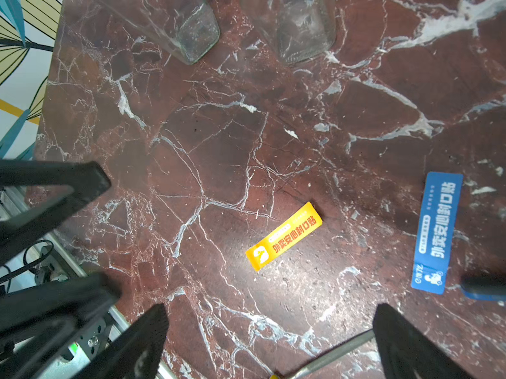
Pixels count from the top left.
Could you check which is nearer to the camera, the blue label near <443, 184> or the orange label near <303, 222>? the blue label
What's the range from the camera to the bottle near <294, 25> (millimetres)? approx. 200 mm
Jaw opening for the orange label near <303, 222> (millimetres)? approx. 21 mm
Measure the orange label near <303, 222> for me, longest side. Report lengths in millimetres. approx. 80 mm
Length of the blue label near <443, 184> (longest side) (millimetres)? approx. 79 mm
